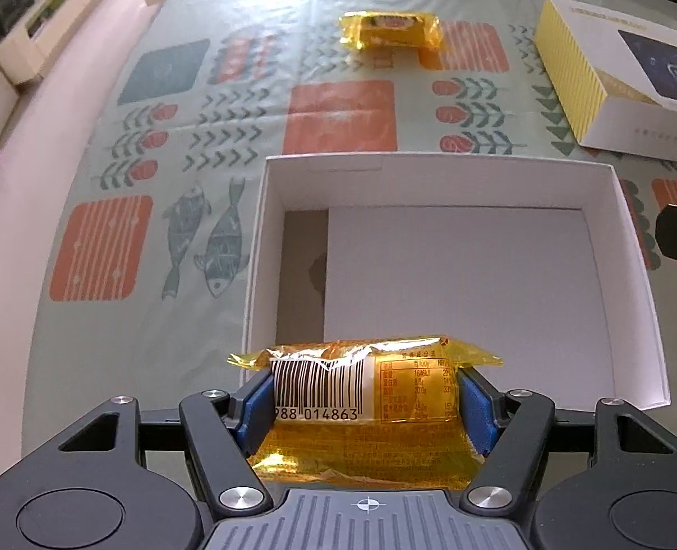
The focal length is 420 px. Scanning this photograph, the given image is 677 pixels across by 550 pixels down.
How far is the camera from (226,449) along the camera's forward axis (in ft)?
0.255

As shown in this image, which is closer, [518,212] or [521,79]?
[518,212]

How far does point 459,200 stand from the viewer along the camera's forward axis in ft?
1.004

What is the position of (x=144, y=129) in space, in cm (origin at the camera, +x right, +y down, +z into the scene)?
(-20.6, -15.2, 39.1)

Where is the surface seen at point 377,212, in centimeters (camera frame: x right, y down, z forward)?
(2.9, -4.7, 31.5)

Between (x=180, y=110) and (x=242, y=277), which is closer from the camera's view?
(x=242, y=277)

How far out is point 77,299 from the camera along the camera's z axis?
12.49 inches

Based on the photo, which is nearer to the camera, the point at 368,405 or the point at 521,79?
the point at 368,405

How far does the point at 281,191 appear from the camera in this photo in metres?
0.300

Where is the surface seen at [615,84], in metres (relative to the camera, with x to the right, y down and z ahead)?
(0.241, -0.171, 0.283)

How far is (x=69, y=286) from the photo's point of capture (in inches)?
12.72

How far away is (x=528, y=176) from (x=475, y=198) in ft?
0.147

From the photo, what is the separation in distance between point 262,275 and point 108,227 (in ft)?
0.639

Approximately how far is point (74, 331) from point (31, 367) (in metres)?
0.061

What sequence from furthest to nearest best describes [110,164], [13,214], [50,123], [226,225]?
[50,123] > [13,214] > [110,164] > [226,225]

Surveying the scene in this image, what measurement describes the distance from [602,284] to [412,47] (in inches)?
12.44

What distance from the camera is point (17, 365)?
108.7 cm

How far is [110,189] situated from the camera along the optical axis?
1.188ft

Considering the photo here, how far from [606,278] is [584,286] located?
19 millimetres

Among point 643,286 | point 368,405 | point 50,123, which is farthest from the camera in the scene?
point 50,123

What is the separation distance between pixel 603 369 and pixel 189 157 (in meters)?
0.392

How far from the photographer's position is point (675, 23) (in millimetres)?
453

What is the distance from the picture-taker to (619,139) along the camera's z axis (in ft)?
1.048
